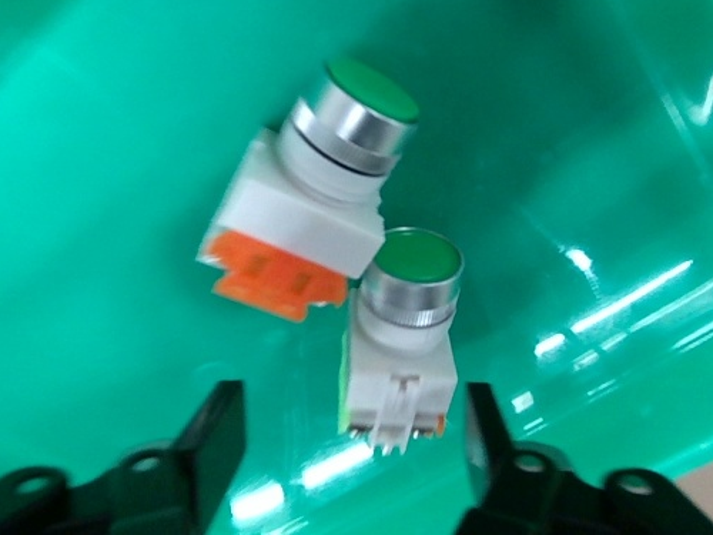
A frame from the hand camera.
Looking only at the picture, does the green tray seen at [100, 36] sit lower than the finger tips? no
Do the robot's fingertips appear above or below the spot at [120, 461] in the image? above
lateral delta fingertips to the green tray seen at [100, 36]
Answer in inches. 2.3 to the left
